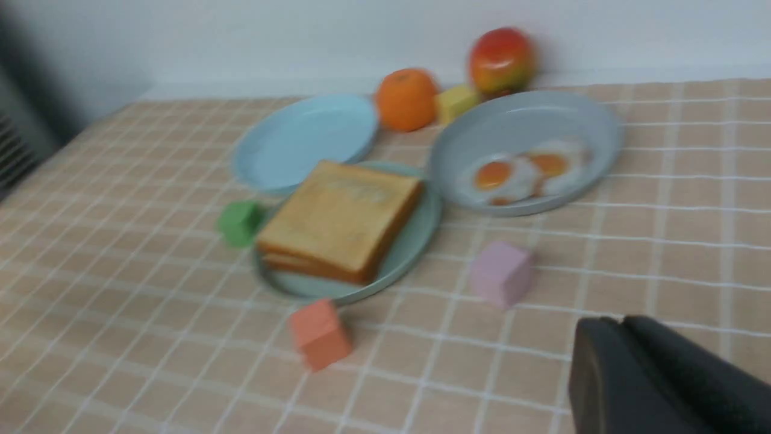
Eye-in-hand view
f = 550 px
<question>With x increasing to the right across the image, is the x-coordinate of the green block at 242,214 less than that of the pink block at 502,266?</question>
<answer>yes</answer>
<question>In this photo, which way should my eyes move to go from the green block at 242,214 to the pink block at 502,266, left or right?</question>
<answer>right</answer>
